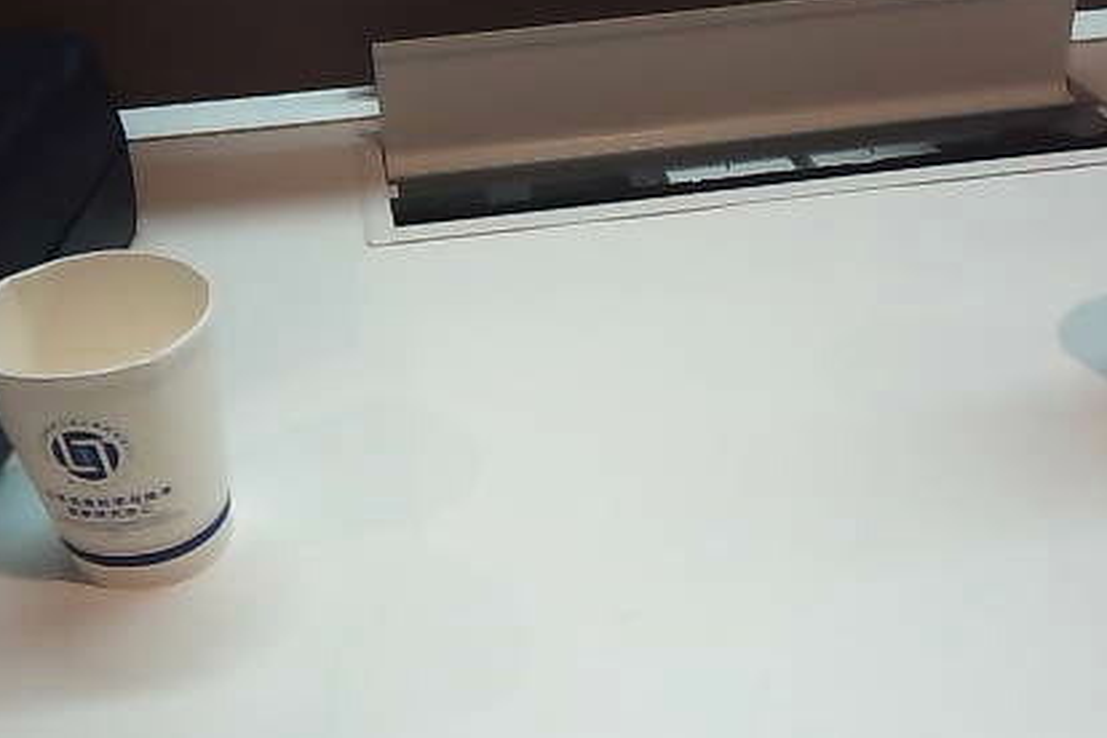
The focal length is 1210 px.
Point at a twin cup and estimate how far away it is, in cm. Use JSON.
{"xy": [102, 418], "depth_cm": 33.4}
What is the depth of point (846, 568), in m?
0.37
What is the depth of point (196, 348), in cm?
34.1
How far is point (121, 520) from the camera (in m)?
0.36
